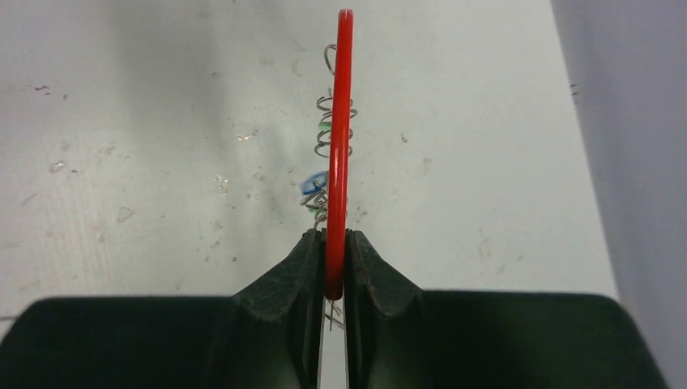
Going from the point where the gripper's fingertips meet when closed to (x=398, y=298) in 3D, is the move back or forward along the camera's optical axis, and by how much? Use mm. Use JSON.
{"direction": "back", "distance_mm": 74}

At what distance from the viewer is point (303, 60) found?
349 millimetres

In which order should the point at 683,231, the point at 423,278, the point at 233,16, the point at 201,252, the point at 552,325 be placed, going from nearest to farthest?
the point at 552,325, the point at 201,252, the point at 233,16, the point at 423,278, the point at 683,231

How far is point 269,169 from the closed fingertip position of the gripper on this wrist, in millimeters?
193

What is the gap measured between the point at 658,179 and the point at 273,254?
49.7cm

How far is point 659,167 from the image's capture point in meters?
0.449

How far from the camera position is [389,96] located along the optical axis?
38.0 centimetres

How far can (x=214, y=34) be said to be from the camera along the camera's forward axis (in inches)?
12.64

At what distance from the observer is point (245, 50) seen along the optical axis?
0.330 m

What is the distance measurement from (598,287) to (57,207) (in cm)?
60.8

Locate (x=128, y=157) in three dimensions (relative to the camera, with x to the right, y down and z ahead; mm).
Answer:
(-175, -30, 287)

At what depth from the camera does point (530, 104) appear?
0.453 m

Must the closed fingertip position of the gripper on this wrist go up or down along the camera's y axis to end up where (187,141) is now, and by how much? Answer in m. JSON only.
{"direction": "up", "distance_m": 0.064}

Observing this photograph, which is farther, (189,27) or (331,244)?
(189,27)

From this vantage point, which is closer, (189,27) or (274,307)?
(274,307)

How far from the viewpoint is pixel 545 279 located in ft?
1.424

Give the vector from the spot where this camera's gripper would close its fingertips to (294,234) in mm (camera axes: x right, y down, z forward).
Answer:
(-40, 20, 180)

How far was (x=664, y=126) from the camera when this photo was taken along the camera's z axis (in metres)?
0.435

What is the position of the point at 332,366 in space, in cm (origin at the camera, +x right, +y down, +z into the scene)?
(-0.8, 16.3, 33.0)

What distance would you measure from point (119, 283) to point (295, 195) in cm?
16.0

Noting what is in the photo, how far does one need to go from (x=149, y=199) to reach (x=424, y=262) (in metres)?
0.270

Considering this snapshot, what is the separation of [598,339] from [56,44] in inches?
14.78

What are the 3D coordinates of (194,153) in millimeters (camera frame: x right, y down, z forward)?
(-128, -35, 306)

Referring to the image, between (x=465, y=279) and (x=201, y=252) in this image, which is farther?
(x=465, y=279)

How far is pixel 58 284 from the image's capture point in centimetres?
26.3

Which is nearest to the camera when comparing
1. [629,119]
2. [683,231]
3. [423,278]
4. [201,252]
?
[201,252]

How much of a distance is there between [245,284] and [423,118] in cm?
25.4
